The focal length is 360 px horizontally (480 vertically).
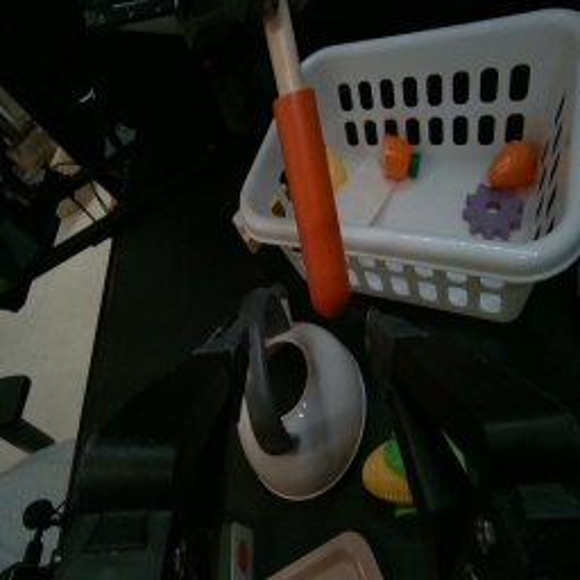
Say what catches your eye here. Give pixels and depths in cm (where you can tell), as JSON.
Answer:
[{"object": "screwdriver", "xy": [309, 193]}, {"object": "basket", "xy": [451, 171], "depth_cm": 40.6}]

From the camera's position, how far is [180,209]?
591 mm

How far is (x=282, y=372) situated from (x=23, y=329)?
2.014 metres

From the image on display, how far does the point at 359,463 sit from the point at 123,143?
652mm

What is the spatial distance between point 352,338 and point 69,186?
673 mm

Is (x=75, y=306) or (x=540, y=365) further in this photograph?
(x=75, y=306)

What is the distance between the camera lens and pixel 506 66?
1.078 feet

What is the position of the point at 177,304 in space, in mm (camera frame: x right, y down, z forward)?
(-156, 17, 488)

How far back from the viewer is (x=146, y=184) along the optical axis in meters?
0.663

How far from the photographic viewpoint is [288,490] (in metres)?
0.305

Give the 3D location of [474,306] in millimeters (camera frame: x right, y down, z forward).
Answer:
(159, 12, 308)

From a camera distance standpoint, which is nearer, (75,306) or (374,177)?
(374,177)

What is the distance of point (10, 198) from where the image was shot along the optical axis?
0.638 meters

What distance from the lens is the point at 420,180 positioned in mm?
418

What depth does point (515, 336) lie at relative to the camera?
1.003ft

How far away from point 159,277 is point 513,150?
1.520 ft

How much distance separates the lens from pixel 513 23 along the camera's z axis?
1.012 feet

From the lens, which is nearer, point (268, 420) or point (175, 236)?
point (268, 420)
